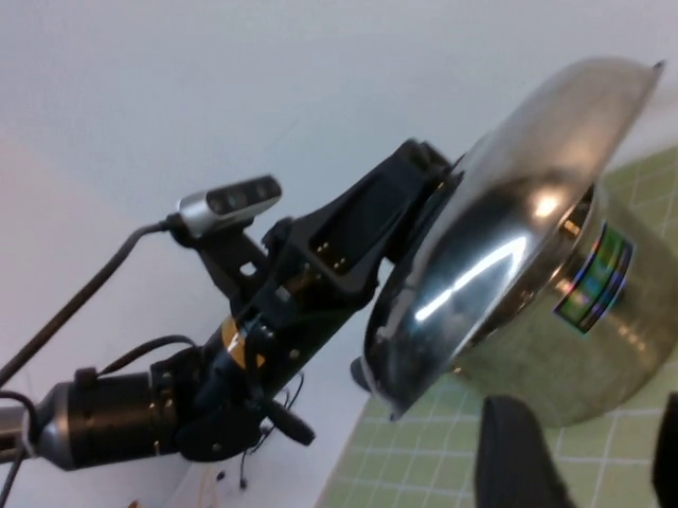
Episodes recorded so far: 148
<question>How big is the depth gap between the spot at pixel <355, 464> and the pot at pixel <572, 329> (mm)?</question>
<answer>283</answer>
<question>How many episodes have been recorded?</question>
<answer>So far, 148 episodes have been recorded.</answer>
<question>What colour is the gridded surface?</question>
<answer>The gridded surface is green with pale lines.</answer>
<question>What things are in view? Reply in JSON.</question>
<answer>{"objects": ["robot arm", "camera", "lid", "pot", "cable", "gridded surface", "wall"]}</answer>
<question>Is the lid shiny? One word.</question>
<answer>Yes</answer>
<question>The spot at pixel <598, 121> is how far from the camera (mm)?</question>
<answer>290</answer>
